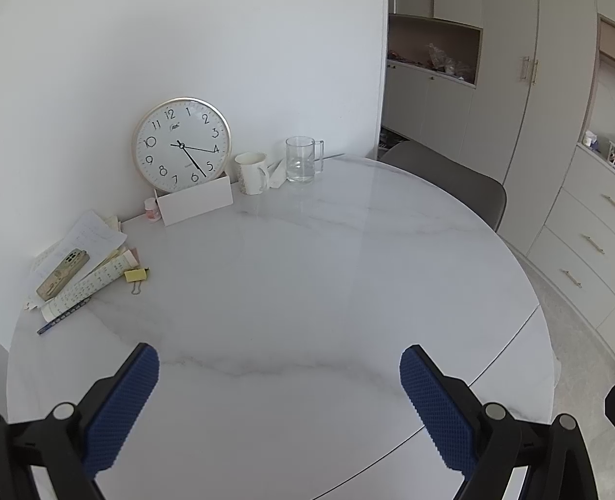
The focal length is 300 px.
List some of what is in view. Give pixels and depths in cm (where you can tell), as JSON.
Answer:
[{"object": "round wall clock", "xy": [182, 144], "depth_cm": 66.8}, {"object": "pen", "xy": [63, 316], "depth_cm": 46.6}, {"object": "phone", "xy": [63, 280], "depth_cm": 51.4}, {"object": "yellow binder clip", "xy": [137, 277], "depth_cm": 55.0}, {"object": "glass mug", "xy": [302, 160]}, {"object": "white mug", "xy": [253, 173], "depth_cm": 75.3}]

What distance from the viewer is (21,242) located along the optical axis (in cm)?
52.5

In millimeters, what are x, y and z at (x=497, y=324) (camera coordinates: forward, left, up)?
(501, -387, -142)

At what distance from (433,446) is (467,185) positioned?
0.744 m

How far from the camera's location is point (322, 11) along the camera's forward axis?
2.193 ft

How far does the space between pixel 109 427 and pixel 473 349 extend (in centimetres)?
55.6

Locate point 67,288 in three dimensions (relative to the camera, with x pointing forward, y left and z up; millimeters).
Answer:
(512, 536, -79)

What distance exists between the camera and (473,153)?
183.1cm

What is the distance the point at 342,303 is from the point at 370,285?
0.239 feet

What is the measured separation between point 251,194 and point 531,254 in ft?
6.334

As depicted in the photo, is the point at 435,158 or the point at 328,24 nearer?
the point at 328,24

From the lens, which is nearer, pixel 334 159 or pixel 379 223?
pixel 379 223

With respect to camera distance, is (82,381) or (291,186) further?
(291,186)

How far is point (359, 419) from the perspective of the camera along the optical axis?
14.92 inches

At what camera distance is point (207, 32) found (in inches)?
21.68

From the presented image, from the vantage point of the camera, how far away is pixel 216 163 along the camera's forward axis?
725 millimetres

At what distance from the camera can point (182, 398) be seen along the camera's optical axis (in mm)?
387

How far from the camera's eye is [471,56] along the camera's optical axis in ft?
5.233
